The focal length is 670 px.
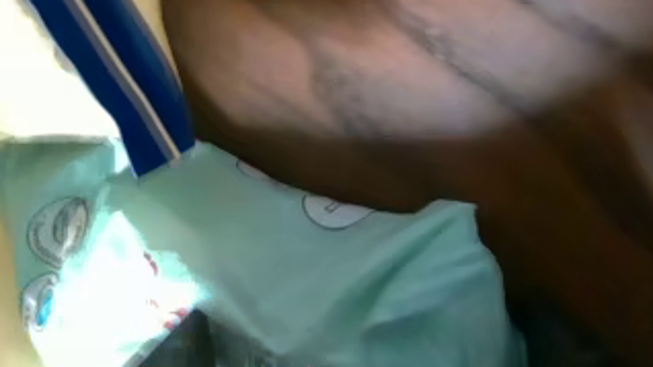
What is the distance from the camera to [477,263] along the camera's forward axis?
0.295 ft

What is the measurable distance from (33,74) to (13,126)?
0.043 ft

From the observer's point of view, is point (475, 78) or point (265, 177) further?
point (265, 177)

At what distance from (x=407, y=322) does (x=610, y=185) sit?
0.100 ft

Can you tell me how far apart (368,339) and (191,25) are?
0.071 meters

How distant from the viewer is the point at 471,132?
0.092 metres

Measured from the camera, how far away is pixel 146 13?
0.310 feet

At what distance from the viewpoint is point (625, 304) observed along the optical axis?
3.42 inches

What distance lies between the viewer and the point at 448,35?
89 mm

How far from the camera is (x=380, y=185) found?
0.353ft

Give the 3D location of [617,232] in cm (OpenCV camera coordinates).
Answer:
(3.7, 0.6, 8.4)

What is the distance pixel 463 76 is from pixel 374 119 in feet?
0.059

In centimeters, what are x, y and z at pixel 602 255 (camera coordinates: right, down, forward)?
(3.6, 0.9, 8.6)

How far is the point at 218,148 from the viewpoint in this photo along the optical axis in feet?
0.411

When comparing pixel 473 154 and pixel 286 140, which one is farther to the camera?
pixel 286 140

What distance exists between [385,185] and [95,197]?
0.049m

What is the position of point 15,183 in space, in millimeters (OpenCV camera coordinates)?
(-58, 0, 127)

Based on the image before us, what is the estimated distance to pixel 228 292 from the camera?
9.1 cm

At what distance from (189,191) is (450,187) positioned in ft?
0.135

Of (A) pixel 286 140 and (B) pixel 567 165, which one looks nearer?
(B) pixel 567 165

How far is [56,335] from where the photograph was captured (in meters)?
0.124
